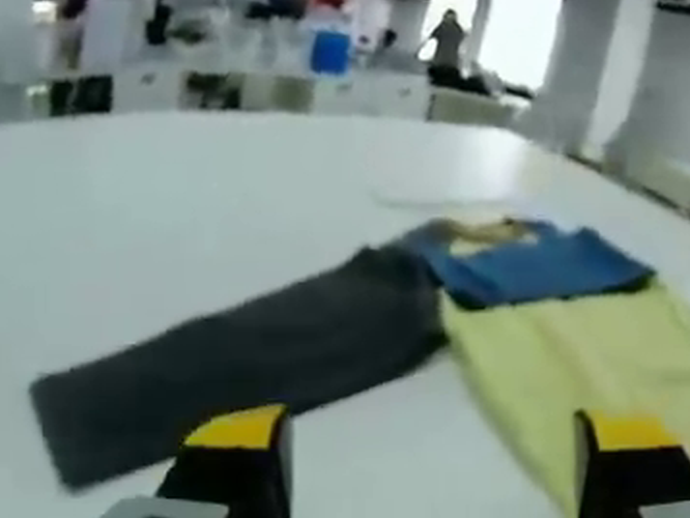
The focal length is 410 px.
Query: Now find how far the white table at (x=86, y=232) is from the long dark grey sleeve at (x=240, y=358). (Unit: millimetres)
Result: 274 millimetres.
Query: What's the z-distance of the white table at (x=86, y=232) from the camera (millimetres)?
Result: 400 millimetres.
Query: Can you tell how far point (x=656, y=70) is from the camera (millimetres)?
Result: 3505 millimetres.
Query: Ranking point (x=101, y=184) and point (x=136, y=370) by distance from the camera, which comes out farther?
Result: Point (x=101, y=184).
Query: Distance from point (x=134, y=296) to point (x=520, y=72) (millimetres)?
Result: 5836 millimetres.
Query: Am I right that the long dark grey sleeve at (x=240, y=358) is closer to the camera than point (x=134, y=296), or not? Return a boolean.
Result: True
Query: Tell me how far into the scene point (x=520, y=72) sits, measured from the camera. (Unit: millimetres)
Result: 4878 millimetres.
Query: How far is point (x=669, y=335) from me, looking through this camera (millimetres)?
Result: 324 millimetres.
